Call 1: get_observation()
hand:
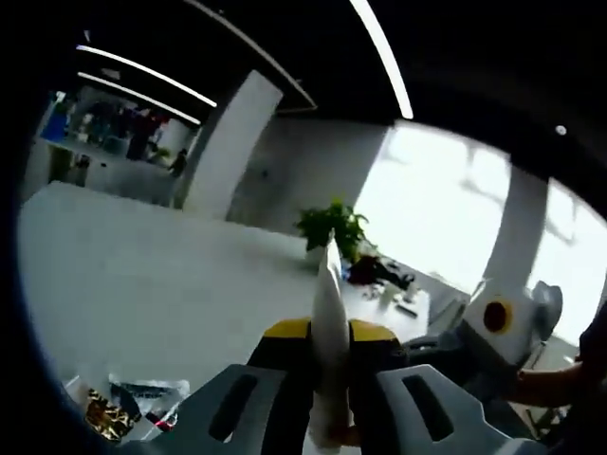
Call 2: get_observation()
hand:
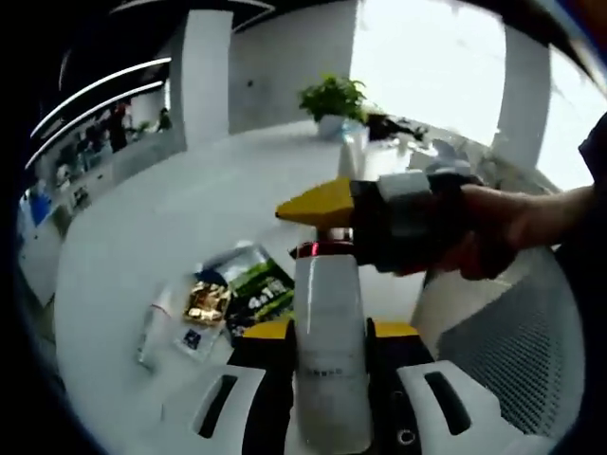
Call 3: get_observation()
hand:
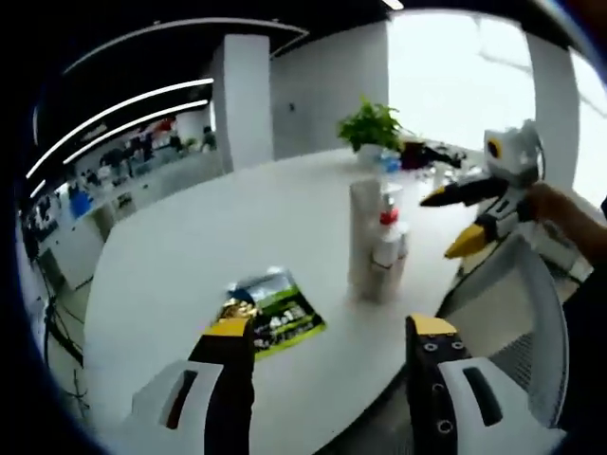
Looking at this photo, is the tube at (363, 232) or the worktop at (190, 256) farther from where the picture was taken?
worktop
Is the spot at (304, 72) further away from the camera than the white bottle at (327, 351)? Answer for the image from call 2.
yep
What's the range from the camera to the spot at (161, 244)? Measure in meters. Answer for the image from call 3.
0.44
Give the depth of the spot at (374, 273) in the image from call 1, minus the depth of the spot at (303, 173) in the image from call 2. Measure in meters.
0.61
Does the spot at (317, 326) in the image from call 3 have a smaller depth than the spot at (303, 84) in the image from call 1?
yep
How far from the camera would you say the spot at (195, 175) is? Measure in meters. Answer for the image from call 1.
2.09
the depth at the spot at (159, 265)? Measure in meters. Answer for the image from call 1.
0.36
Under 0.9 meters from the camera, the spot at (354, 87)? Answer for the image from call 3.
nope
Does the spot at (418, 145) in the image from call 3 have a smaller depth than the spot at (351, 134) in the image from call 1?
yep
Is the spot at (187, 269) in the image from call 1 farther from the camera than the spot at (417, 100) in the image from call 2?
nope
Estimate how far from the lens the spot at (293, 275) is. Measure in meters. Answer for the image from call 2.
0.27
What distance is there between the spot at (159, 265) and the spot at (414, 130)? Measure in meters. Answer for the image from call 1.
2.72
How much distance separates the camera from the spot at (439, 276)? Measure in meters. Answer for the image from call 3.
0.33
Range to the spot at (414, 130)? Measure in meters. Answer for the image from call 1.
2.13
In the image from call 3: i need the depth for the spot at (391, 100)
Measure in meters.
1.85
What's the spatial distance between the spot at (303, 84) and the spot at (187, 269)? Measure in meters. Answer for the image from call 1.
2.91
